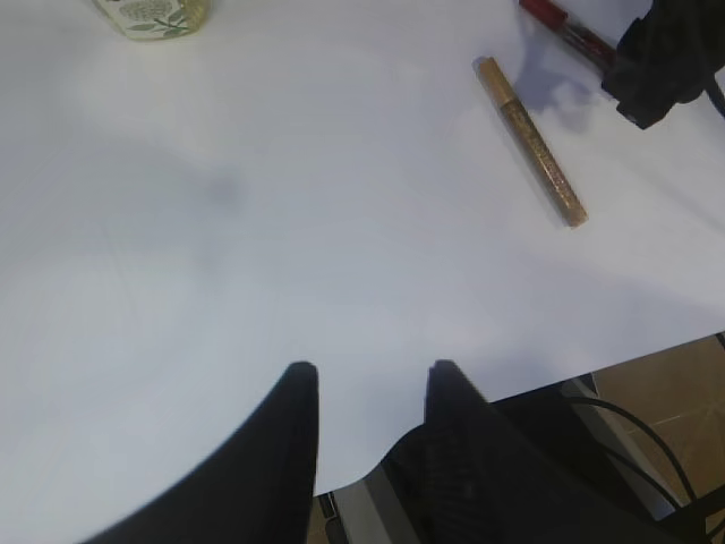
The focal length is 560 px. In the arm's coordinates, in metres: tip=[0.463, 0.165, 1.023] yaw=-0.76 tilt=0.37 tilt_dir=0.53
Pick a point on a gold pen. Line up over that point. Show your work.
Gold pen: pixel (502, 93)
Going straight down, the gripper lands at: (328, 296)
Offset right in the image ≈ 0.115 m
Offset up in the image ≈ 0.137 m
Image right, in the arm's axes = (cos(yaw), sin(yaw)) = (cos(-0.76), sin(-0.76)) = (0.725, -0.689)
Image up, in the arm's axes = (-sin(yaw), cos(yaw)) = (0.689, 0.725)
Move = offset right × image right + offset up × image up = 0.115 × (0.725, -0.689) + 0.137 × (0.689, 0.725) = (0.178, 0.020) m
Target = tip + move = (0.463, 0.165) + (0.178, 0.020) = (0.641, 0.185) m
Length of the move = √(0.178² + 0.020²) = 0.179 m
Lined up already (within 0.02 m)? 0.179 ≥ 0.02, so no
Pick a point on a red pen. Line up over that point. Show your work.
Red pen: pixel (600, 53)
Going straight down, the gripper lands at: (328, 296)
Offset right in the image ≈ 0.185 m
Offset up in the image ≈ 0.167 m
Image right, in the arm's axes = (cos(yaw), sin(yaw)) = (cos(-0.76), sin(-0.76)) = (0.725, -0.689)
Image up, in the arm's axes = (-sin(yaw), cos(yaw)) = (0.689, 0.725)
Move = offset right × image right + offset up × image up = 0.185 × (0.725, -0.689) + 0.167 × (0.689, 0.725) = (0.249, -0.006) m
Target = tip + move = (0.463, 0.165) + (0.249, -0.006) = (0.712, 0.159) m
Length of the move = √(0.249² + (-0.006)²) = 0.249 m
Lined up already (within 0.02 m)? 0.249 ≥ 0.02, so no
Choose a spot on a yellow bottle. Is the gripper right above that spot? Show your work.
Yellow bottle: pixel (142, 19)
Going straight down, the gripper lands at: (328, 296)
Offset right in the image ≈ -0.111 m
Offset up in the image ≈ 0.165 m
Image right, in the arm's axes = (cos(yaw), sin(yaw)) = (cos(-0.76), sin(-0.76)) = (0.725, -0.689)
Image up, in the arm's axes = (-sin(yaw), cos(yaw)) = (0.689, 0.725)
Move = offset right × image right + offset up × image up = -0.111 × (0.725, -0.689) + 0.165 × (0.689, 0.725) = (0.033, 0.196) m
Target = tip + move = (0.463, 0.165) + (0.033, 0.196) = (0.496, 0.361) m
Length of the move = √(0.033² + 0.196²) = 0.199 m
Lined up (within 0.02 m)? 0.199 ≥ 0.02, so no
